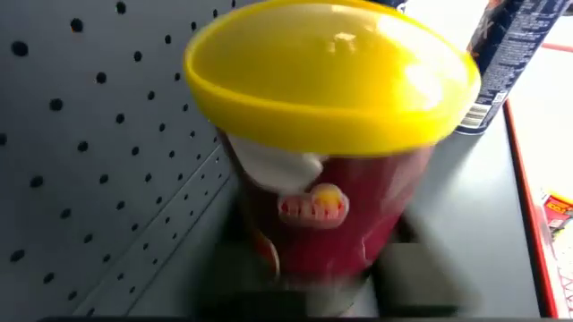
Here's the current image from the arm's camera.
(1) I'd like to know the distance between the blue can at (510,62) and the spot at (176,119).
(A) 587mm
(B) 314mm
Solution: B
(2) Of the spot at (158,266) and the blue can at (510,62), is the latter farther from the camera?
(A) No
(B) Yes
Solution: B
(3) Depth estimate for the spot at (176,119), please.
(A) 207mm
(B) 115mm
Solution: A
